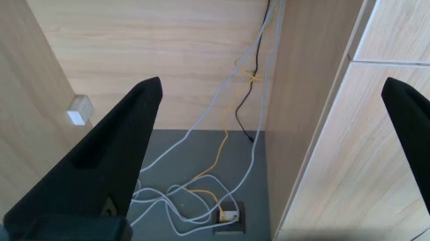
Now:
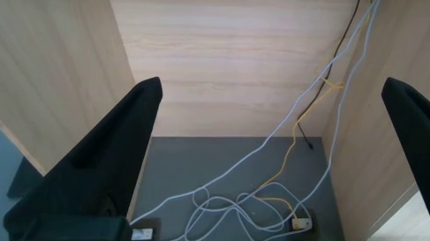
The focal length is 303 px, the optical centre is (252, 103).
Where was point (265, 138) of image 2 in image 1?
[206, 131]
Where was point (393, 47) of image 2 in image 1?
[294, 37]
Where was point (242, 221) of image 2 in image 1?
[169, 212]
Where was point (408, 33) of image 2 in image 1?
[300, 22]
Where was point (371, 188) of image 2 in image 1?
[281, 181]
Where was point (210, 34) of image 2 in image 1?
[129, 24]
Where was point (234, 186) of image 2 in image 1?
[165, 178]
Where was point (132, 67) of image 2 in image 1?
[57, 57]
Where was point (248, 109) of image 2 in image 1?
[184, 102]
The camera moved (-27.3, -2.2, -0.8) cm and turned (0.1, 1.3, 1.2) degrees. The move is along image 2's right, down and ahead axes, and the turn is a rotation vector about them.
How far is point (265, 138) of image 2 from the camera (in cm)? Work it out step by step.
Same point in image 1: (206, 131)
Lens distortion: small
With the camera's turn undone = (206, 131) rotated by (-0.1, -1.3, -1.2) degrees = (200, 133)
Parallax in x = 200 - 265 = -65 px
Pixels from centre = 200 - 252 = -52 px
Depth = (focal length × move right - pixels from centre × move ahead) / parallax = (303 × (-27.3) - (-52) × (-0.8)) / (-65) = (-8271.9 - 41.6) / (-65) = -8313.5 / (-65) = 127.9 cm
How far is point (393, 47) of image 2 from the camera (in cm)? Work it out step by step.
Same point in image 1: (294, 37)
Lens distortion: small
With the camera's turn undone = (294, 37) rotated by (-0.1, -1.3, -1.2) degrees = (286, 37)
Parallax in x = 286 - 393 = -107 px
Pixels from centre = 286 - 252 = 34 px
Depth = (focal length × move right - pixels from centre × move ahead) / parallax = (303 × (-27.3) - 34 × (-0.8)) / (-107) = (-8271.9 - (-27.2)) / (-107) = -8244.7 / (-107) = 77.1 cm
